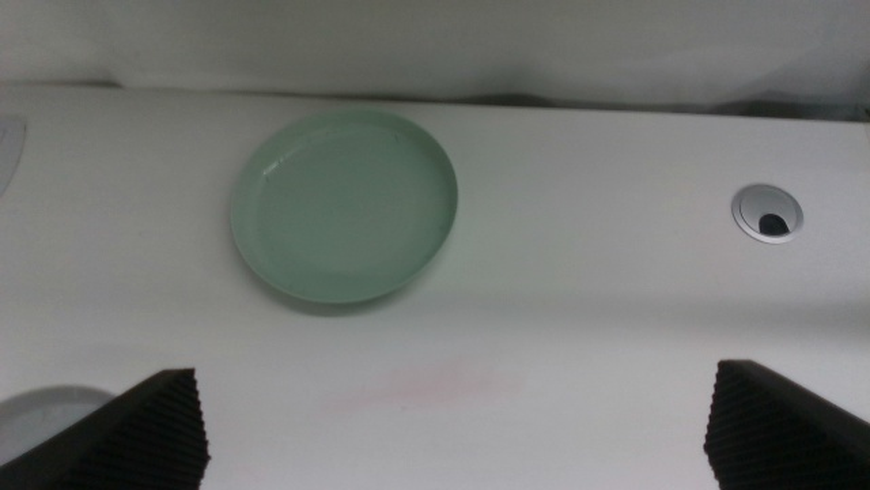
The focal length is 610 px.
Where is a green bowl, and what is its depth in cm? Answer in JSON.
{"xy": [343, 213], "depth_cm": 53.5}
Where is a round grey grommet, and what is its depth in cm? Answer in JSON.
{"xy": [766, 208], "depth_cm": 51.7}
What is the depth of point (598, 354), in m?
0.456
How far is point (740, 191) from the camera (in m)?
0.527
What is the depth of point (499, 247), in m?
0.505
